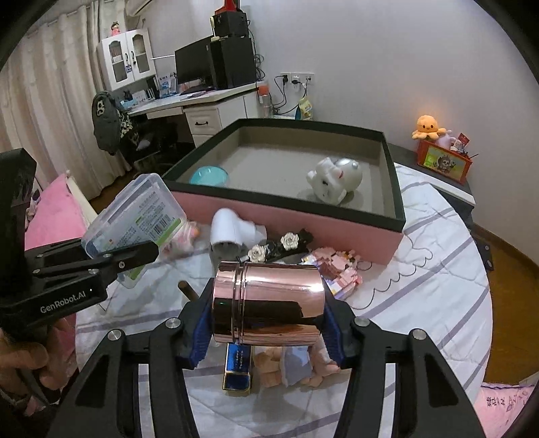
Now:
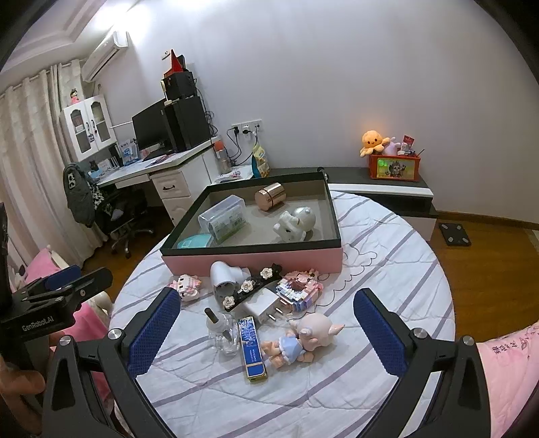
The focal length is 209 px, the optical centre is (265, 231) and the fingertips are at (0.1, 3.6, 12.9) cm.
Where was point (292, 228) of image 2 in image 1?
[331, 181]
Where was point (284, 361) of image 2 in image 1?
[280, 380]
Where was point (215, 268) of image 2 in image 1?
[220, 218]
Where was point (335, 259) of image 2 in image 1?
[386, 246]
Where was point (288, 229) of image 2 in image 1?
[325, 181]
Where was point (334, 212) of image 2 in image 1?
[396, 179]
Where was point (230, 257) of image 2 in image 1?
[245, 206]
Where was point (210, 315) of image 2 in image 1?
[187, 292]
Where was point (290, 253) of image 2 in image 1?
[327, 220]
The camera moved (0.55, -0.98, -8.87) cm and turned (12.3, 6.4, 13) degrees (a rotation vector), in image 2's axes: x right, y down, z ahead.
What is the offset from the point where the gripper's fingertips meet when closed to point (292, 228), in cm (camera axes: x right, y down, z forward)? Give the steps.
Match in image 1: (331, 181)
Lens distortion: too large to triangulate
Depth ≈ 31.6 cm
Right of the camera ≈ 4.1 cm
Down from the camera ≈ -0.3 cm
From the fingertips = (right, down, depth) - fingertips = (4.1, -0.3, 31.6) - (0.1, 3.6, 12.9) = (4.0, -3.9, 18.7) cm
Would the fingertips close on that exact spot? no
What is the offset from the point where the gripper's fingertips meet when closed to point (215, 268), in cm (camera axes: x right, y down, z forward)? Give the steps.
Match in image 1: (220, 218)
Lens distortion: small
Without the rotation = (220, 218) rotated by (-12.3, -6.4, -13) degrees = (197, 277)
Shift in x = 197 - 215 = -18 px
Pixels from centre = 197 - 265 = -68 px
Depth = (focal length * move right - pixels from centre * move ahead) / shift = (209 * 0.55 - (-68) * (-8.87)) / (-18) = (114.95 - 603.16) / (-18) = -488.21 / (-18) = 27.1 cm
Right of the camera ≈ -6.6 cm
Down from the camera ≈ 5.0 cm
From the fingertips = (right, down, depth) - fingertips = (-6.6, 5.0, 27.1) - (0.1, 3.6, 12.9) = (-6.7, 1.4, 14.2) cm
Would the fingertips close on that exact spot? no
